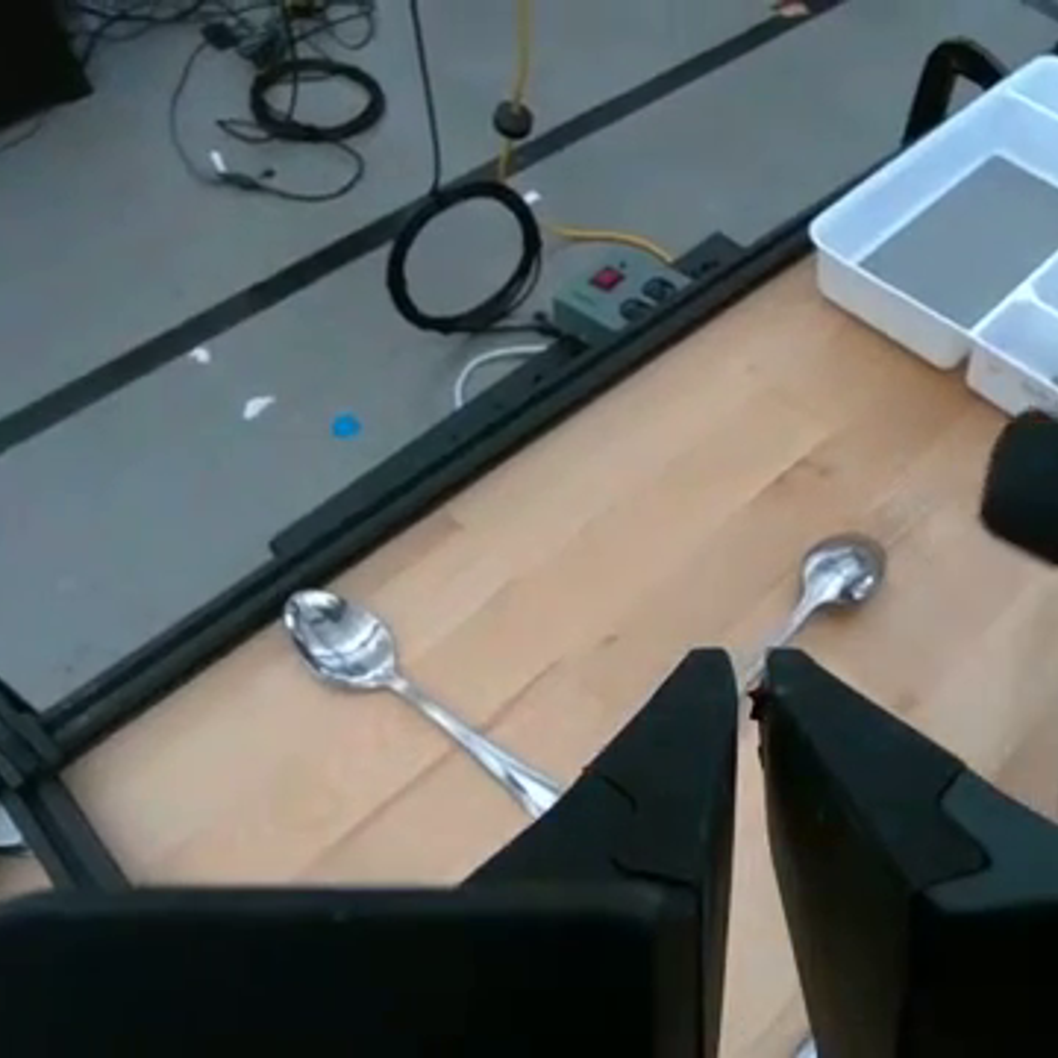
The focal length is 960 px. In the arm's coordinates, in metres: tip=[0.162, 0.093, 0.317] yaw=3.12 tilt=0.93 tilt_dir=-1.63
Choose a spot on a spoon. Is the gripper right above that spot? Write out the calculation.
Spoon: at (342, 633)
Spot straight below the gripper: (645, 1035)
Offset right in the picture ≈ -0.149 m
Offset up in the picture ≈ 0.172 m
Picture right, in the arm's axes = (cos(yaw), sin(yaw)) = (cos(3.12), sin(3.12)) = (-1.000, 0.022)
Picture up, in the arm's axes = (-sin(yaw), cos(yaw)) = (-0.022, -1.000)
Move = offset right * picture right + offset up * picture up = -0.149 * (-1.000, 0.022) + 0.172 * (-0.022, -1.000) = (0.145, -0.175) m
New position = tip + move = (0.162, 0.093) + (0.145, -0.175) = (0.307, -0.082) m
Length of the move = sqrt(0.145^2 + (-0.175)^2) = 0.227 m
Lined up (within 0.02 m)? 0.227 >= 0.02, so no
